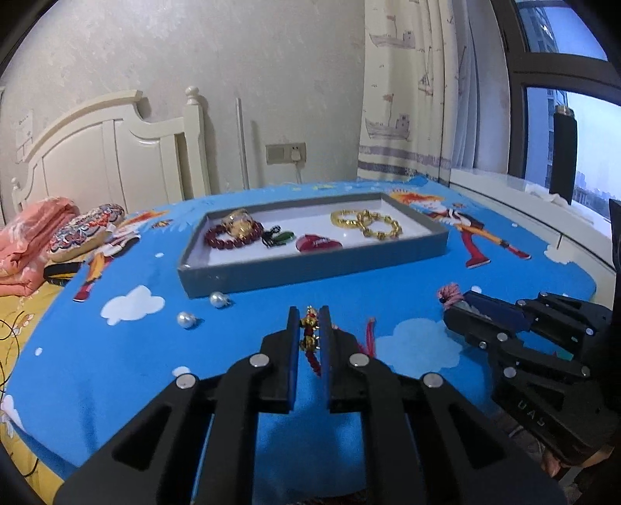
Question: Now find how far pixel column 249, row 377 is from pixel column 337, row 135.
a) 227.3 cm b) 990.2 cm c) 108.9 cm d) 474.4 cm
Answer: c)

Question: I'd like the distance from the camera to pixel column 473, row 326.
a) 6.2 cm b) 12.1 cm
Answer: b)

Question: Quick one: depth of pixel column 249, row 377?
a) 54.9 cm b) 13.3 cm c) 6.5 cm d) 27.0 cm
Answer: c)

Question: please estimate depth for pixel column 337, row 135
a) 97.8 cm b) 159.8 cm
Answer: a)

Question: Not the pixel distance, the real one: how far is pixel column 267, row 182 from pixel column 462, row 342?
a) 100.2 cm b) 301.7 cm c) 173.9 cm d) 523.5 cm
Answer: a)

